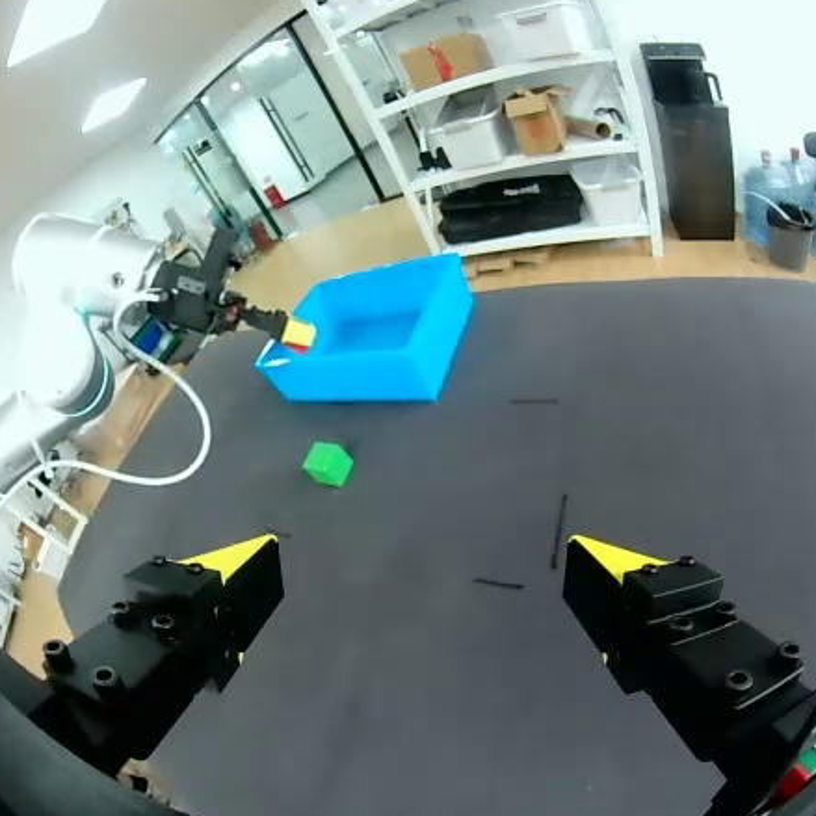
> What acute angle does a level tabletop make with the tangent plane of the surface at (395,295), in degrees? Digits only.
85
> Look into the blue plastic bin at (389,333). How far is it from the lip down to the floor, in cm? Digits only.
7
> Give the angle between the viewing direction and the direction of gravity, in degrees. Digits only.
48
